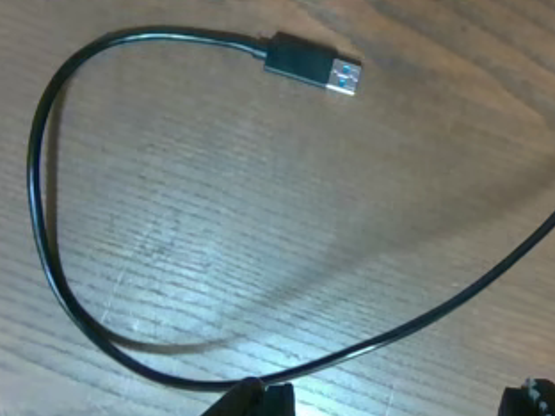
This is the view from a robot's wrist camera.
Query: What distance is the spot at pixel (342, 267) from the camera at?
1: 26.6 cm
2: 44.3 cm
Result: 1
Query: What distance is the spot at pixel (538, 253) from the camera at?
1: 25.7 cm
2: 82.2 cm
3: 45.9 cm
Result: 1
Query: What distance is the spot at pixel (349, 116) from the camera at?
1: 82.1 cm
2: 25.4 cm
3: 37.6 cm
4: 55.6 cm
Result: 2
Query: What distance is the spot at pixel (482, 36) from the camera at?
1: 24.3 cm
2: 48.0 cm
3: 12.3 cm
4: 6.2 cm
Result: 1
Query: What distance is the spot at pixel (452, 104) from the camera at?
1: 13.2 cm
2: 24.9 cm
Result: 2
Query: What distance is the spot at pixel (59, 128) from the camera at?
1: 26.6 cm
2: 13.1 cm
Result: 1
